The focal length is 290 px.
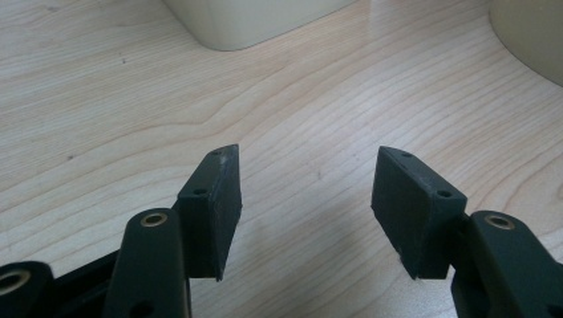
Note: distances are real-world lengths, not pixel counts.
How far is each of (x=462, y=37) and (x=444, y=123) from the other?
75 mm

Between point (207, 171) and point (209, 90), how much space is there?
0.094 meters

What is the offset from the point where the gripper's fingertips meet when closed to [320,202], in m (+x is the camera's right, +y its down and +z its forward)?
(0.008, 0.012, 0.016)

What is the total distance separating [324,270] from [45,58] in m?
0.211

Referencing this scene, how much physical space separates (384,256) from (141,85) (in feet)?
0.516

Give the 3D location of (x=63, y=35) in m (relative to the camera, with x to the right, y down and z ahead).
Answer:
(-0.149, -0.085, 0.194)

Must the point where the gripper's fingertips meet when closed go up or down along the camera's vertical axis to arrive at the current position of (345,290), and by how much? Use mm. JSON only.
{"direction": "down", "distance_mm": 43}

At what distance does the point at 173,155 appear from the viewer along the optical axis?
143 mm

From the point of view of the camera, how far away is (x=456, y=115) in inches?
6.00

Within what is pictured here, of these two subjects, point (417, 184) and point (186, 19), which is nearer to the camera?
point (417, 184)

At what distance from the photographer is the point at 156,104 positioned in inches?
6.31

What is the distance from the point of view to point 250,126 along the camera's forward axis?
151 mm

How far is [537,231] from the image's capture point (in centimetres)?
12.1

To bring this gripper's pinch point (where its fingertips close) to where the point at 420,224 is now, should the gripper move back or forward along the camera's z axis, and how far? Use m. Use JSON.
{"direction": "back", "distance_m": 0.039}

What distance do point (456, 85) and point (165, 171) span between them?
0.164 meters

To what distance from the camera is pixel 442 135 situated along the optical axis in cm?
14.6

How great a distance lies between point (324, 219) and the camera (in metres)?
0.125

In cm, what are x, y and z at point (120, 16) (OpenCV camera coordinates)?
(-11.5, -10.2, 20.3)

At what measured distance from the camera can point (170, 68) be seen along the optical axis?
17.4 centimetres

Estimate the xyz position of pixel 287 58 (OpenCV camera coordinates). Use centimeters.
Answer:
(0.4, -6.2, 17.6)

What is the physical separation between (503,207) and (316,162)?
0.085 m

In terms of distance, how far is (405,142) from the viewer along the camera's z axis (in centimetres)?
14.4

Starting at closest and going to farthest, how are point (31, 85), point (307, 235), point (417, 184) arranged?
point (417, 184) → point (307, 235) → point (31, 85)

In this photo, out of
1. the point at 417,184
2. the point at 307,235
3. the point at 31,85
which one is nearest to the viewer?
the point at 417,184

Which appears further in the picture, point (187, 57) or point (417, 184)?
point (187, 57)

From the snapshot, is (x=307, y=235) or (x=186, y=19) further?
(x=186, y=19)

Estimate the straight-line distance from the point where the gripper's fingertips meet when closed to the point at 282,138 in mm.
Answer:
39
